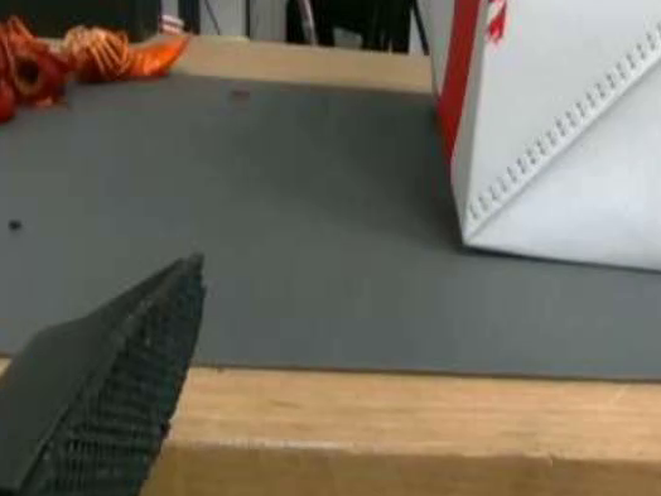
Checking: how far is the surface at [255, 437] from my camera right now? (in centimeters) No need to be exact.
16 cm
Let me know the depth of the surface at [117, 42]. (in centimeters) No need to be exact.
53 cm
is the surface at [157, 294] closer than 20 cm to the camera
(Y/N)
Y
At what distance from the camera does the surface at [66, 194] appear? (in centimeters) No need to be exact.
30 cm
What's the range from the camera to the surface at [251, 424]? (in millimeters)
164 mm
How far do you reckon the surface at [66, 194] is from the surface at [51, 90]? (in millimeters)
183 mm
